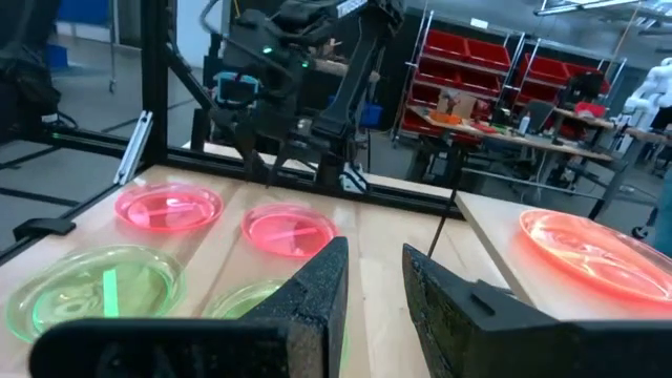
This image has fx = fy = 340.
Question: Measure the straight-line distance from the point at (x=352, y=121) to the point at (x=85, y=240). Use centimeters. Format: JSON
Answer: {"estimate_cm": 46.1}

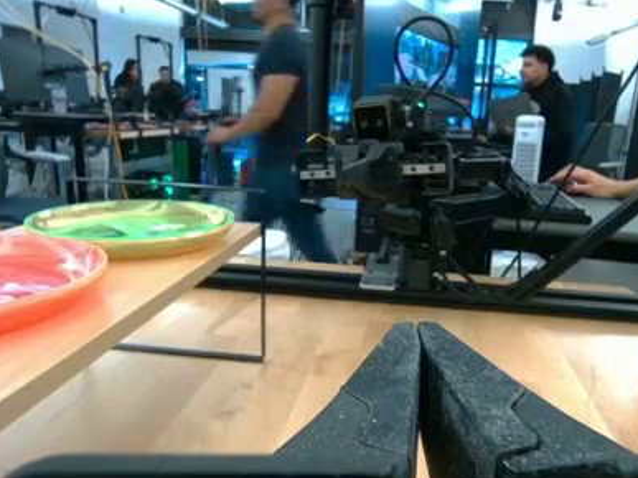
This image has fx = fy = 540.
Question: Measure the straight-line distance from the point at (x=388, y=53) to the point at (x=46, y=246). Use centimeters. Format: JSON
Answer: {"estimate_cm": 86.5}

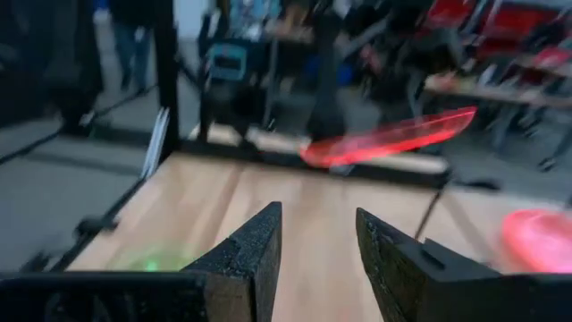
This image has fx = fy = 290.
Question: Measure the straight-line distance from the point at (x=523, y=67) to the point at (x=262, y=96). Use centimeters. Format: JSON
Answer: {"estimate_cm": 284.1}

